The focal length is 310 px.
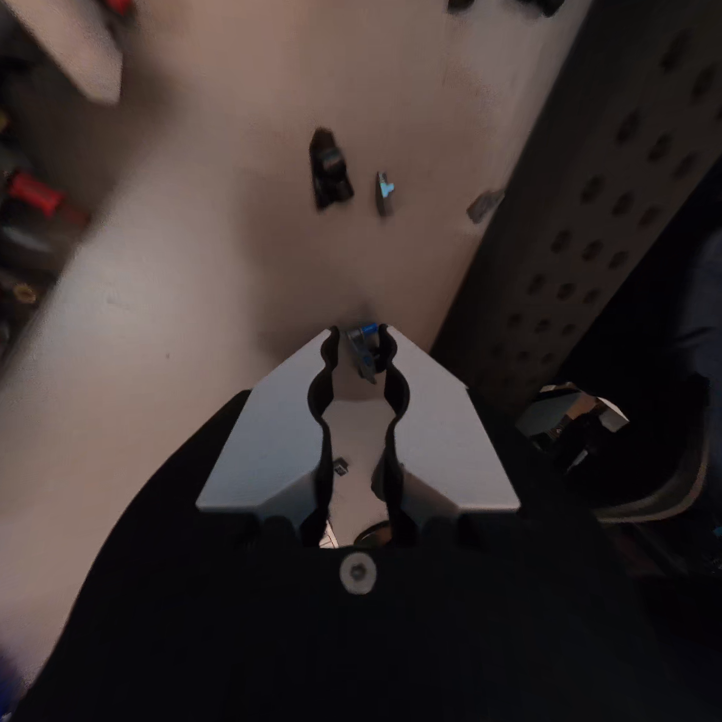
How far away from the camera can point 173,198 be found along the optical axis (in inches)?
4.01

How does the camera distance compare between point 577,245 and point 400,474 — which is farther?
point 577,245

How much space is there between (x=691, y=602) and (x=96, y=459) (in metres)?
0.379

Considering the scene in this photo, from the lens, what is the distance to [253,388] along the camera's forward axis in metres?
0.094

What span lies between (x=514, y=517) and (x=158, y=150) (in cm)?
13.7

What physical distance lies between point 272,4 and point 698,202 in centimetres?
27.1

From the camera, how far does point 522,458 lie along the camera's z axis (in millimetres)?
73

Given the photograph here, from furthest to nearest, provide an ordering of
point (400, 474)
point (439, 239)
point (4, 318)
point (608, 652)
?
point (439, 239) > point (4, 318) > point (400, 474) > point (608, 652)

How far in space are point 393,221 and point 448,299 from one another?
57 millimetres

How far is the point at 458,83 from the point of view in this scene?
0.109m

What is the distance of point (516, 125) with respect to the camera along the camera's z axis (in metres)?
0.124

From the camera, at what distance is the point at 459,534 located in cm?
6.3

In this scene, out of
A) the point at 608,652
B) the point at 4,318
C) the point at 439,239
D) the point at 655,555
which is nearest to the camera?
the point at 608,652

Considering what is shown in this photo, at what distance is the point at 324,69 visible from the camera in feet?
0.312

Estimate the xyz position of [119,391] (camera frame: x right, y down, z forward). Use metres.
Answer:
(-0.107, 0.014, 0.136)

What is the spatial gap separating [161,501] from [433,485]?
5.7cm

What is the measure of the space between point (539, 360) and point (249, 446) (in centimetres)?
18.6

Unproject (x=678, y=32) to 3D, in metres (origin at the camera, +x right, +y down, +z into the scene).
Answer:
(0.108, -0.111, 0.103)

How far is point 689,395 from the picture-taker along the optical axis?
16.4 centimetres

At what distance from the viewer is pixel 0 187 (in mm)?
74

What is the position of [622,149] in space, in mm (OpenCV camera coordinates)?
(105, -85, 123)

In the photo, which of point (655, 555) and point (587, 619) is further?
point (655, 555)

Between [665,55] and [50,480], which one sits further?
[50,480]
